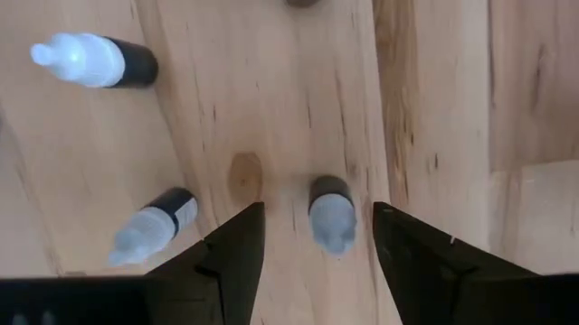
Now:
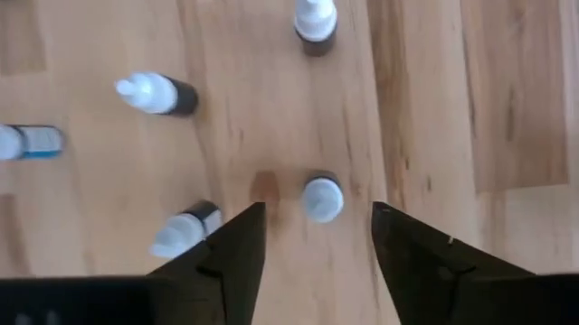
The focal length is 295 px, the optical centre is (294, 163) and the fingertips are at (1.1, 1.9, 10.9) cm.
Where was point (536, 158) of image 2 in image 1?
[561, 129]
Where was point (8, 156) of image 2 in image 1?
out of view
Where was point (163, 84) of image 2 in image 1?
[102, 48]
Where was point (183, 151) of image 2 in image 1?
[146, 129]
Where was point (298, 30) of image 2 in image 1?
out of view
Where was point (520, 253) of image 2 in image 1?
[534, 237]
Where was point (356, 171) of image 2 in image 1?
[352, 149]
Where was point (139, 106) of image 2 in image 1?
[74, 80]
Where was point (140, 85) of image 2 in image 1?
[66, 51]
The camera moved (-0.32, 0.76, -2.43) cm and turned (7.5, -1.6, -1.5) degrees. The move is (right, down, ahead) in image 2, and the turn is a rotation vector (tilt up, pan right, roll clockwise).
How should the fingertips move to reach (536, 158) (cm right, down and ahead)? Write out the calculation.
In image 1: (561, 129)
Lens distortion: small
Corrected for the turn = (561, 129) rotated by (-7.5, 1.6, 1.5) degrees = (575, 175)
Disparity in x = 575 - 536 = 39 px
Pixels from centre = 575 - 294 = 281 px
Depth = (focal length × move right - pixels from centre × move ahead) / disparity = (295 × (-0.32) - 281 × (-2.43)) / 39 = (-94.4 - (-682.83)) / 39 = 588.43 / 39 = 15.1 cm
Right of the camera ≈ 12.6 cm
Down from the camera ≈ -0.3 cm
Offset = (right, down, depth) - fingertips = (12.6, -0.3, 15.1) - (1.1, 1.9, 10.9) = (11.5, -2.2, 4.2) cm
Would the fingertips close on that exact spot? no
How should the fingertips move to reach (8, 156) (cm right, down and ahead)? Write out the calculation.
In image 1: out of view, so can't triangulate
Depth by eye ≈ 14.4 cm
Right of the camera ≈ -14.2 cm
Down from the camera ≈ -0.4 cm
Offset = (right, down, depth) - fingertips = (-14.2, -0.4, 14.4) - (1.1, 1.9, 10.9) = (-15.3, -2.3, 3.5) cm
Would the fingertips close on that exact spot? no
